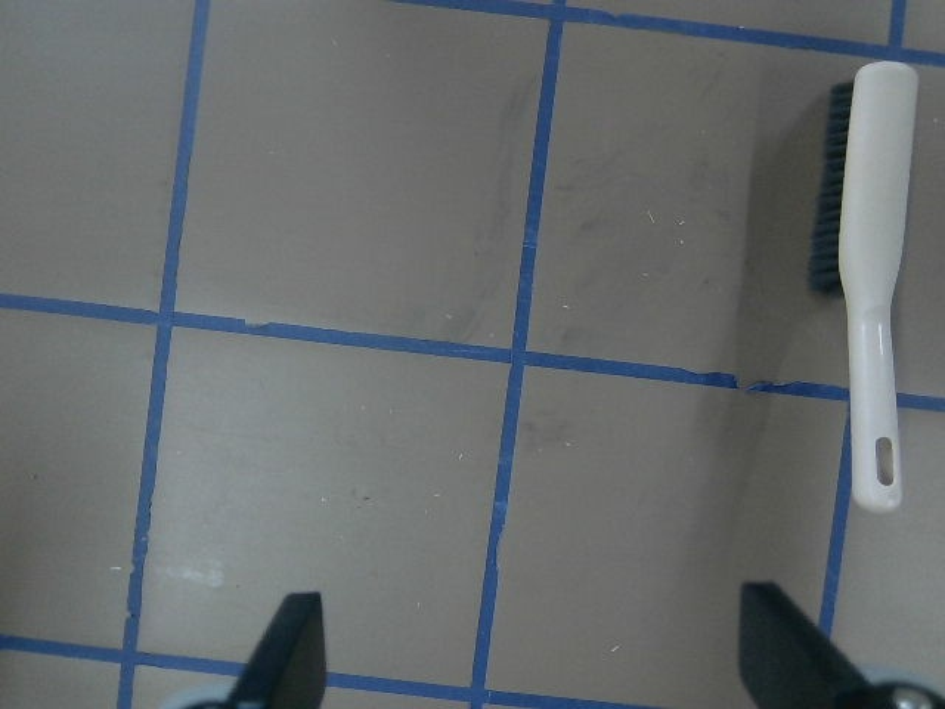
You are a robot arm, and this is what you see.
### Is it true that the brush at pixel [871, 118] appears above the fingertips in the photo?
yes

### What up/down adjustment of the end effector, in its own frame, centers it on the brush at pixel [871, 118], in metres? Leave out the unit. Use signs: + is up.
+0.176

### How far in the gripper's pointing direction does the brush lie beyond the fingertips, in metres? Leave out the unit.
0.282

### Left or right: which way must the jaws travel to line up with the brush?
right

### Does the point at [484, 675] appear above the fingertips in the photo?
no

